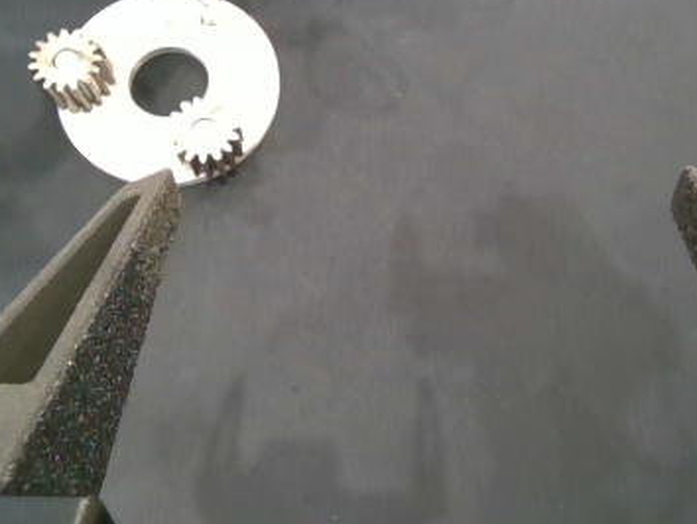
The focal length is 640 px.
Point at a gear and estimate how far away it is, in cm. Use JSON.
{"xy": [71, 67], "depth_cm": 38.4}
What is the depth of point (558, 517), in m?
0.350
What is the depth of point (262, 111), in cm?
40.5
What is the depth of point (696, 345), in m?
0.385
